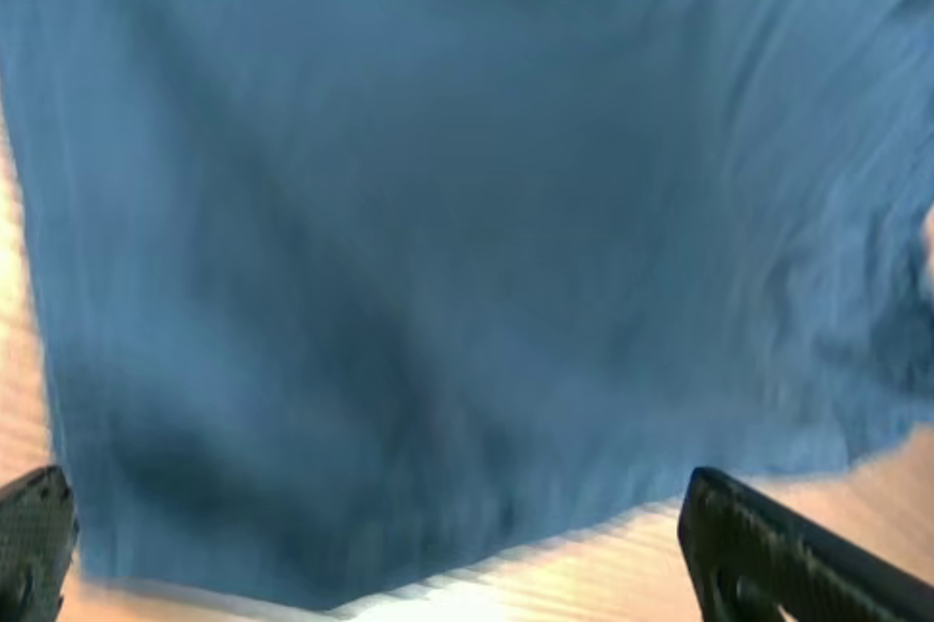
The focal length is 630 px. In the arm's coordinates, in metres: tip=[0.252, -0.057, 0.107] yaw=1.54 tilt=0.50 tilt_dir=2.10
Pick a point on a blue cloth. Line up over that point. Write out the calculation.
Blue cloth: pixel (482, 186)
Spot straight below the gripper: (220, 308)
Gap right in the picture ≈ 0.101 m
Gap up in the picture ≈ 0.038 m
Picture right, in the arm's axes = (cos(yaw), sin(yaw)) = (cos(1.54), sin(1.54)) = (0.031, 1.000)
Picture up, in the arm's axes = (-sin(yaw), cos(yaw)) = (-1.000, 0.031)
Move = gap right * picture right + gap up * picture up = 0.101 * (0.031, 1.000) + 0.038 * (-1.000, 0.031) = (-0.035, 0.102) m
Target = tip + move = (0.252, -0.057) + (-0.035, 0.102) = (0.217, 0.045) m
Length of the move = sqrt((-0.035)^2 + 0.102^2) = 0.108 m
Lined up already (within 0.02 m)? 0.108 >= 0.02, so no
